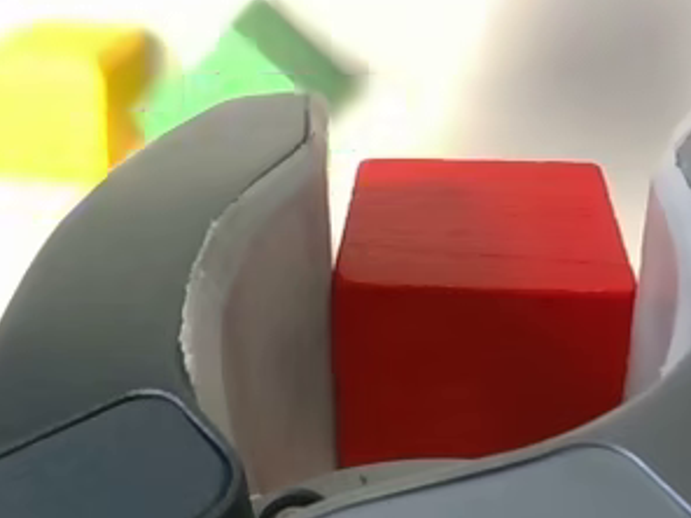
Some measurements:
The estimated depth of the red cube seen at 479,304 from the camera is 11.3 cm.
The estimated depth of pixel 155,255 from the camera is 8.8 cm.
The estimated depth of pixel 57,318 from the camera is 8.2 cm.
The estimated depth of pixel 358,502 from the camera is 6.2 cm.
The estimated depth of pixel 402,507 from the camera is 6.2 cm.
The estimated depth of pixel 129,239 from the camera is 9.0 cm.
